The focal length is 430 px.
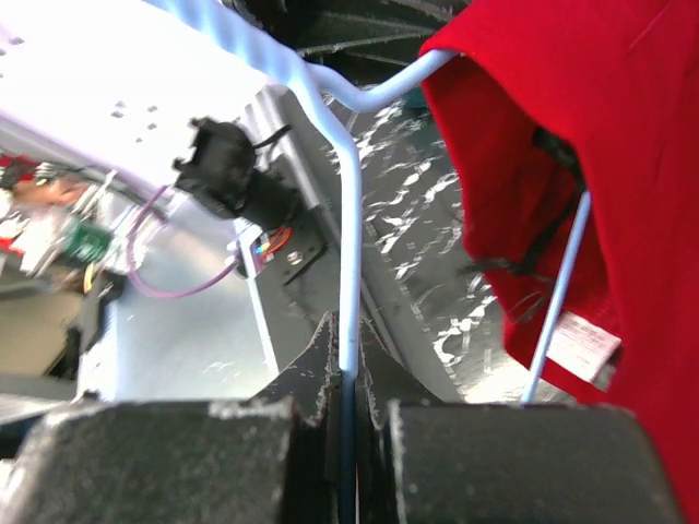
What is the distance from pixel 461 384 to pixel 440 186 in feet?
0.600

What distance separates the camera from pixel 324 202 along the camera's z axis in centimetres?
50.4

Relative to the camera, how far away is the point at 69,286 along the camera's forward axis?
1.587 meters

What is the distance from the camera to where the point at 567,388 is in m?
0.267

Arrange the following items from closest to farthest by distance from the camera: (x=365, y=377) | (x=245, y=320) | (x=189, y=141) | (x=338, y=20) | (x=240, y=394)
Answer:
(x=365, y=377)
(x=338, y=20)
(x=189, y=141)
(x=240, y=394)
(x=245, y=320)

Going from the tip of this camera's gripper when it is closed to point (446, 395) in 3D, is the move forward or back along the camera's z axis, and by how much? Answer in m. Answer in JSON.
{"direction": "forward", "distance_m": 0.174}

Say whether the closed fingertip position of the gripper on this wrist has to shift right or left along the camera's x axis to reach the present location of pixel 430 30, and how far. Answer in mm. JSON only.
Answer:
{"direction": "right", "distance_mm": 24}

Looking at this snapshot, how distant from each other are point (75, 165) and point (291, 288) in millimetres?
493

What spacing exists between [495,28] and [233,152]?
361 mm

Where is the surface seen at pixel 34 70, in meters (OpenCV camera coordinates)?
(-0.273, -0.168, 0.361)

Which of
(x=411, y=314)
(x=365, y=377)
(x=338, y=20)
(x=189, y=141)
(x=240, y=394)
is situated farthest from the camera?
(x=240, y=394)

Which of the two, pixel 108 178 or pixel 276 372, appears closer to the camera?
pixel 276 372

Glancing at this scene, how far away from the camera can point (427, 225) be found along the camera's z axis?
393 millimetres

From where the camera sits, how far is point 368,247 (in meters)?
0.433

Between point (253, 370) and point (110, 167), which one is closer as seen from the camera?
point (253, 370)

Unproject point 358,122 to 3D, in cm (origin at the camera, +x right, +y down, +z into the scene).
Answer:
(0.6, -17.4, 51.7)

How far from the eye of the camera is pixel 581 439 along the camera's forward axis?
0.104ft

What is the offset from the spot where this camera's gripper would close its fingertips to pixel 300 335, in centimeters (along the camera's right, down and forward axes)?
(-5.3, 5.2, 29.1)

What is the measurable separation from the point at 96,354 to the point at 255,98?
54.0 cm

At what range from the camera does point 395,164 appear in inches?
17.70

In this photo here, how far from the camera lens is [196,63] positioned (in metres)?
0.667

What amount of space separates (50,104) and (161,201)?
43.3cm

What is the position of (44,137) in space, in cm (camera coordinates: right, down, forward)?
(-47.7, -20.0, 65.1)

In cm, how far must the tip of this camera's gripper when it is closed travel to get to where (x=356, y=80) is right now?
8.8

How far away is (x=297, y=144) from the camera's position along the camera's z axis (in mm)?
592

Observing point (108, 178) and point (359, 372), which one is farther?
point (108, 178)
